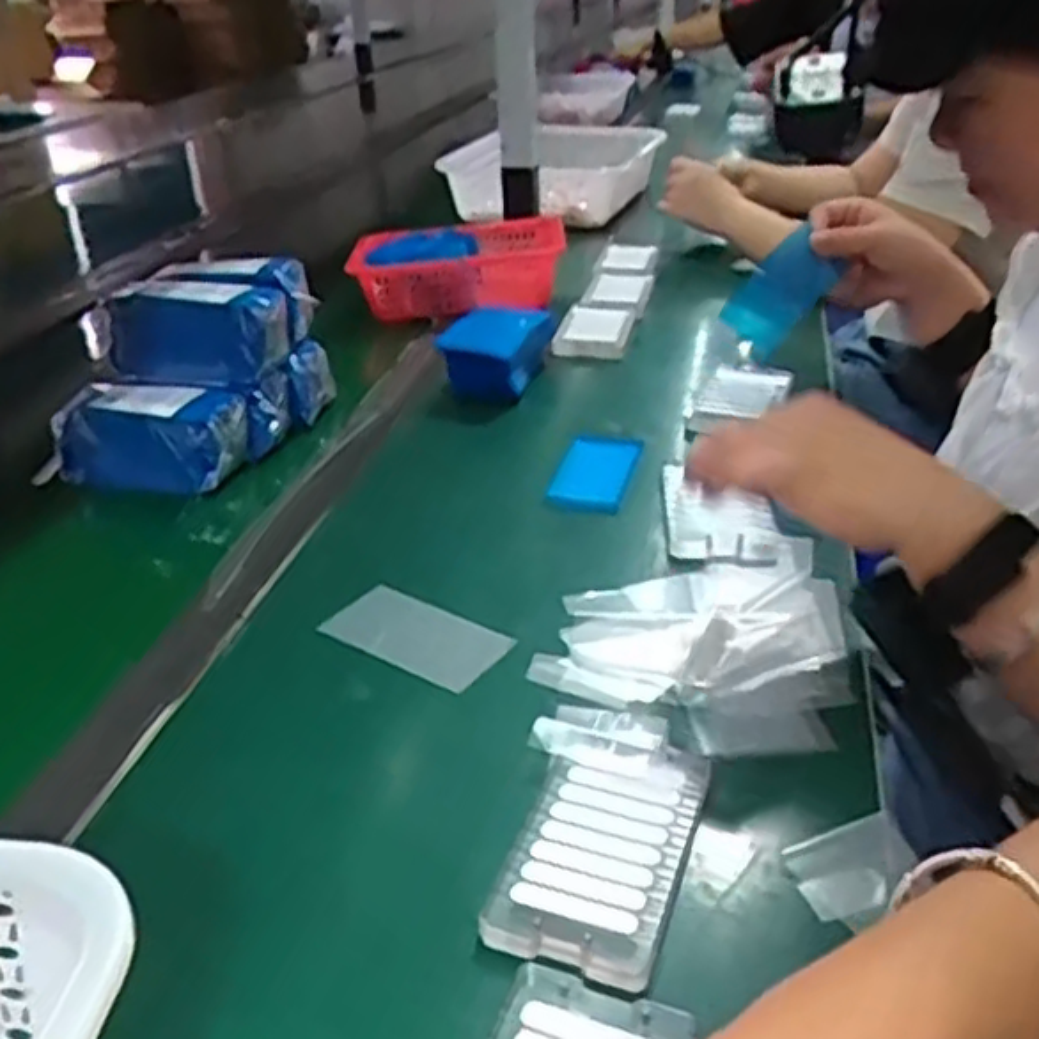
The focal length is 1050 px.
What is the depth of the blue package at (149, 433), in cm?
77.8
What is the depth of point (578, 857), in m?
0.444
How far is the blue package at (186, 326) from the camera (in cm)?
79.6
